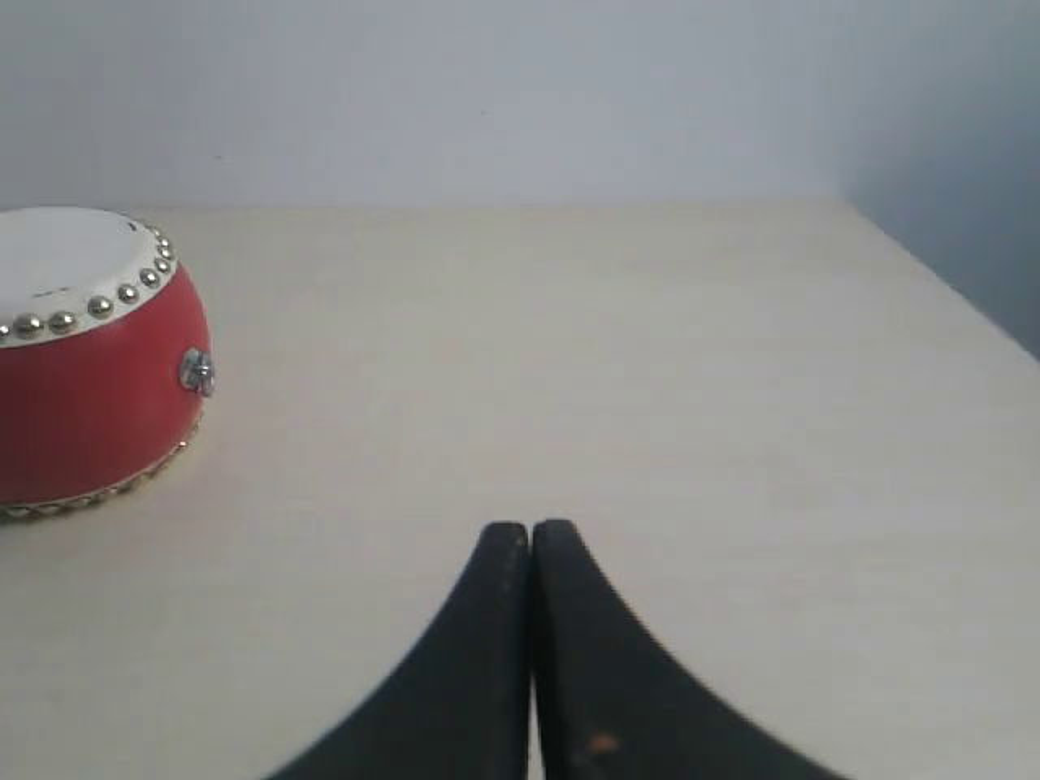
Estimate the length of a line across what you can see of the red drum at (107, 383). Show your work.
True size ≈ 13.2 cm
Endpoints: (107, 212), (107, 494)
Apparent size = 494 - 212 = 282 px
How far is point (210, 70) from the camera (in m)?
0.58
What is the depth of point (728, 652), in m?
0.32
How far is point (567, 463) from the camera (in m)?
0.41
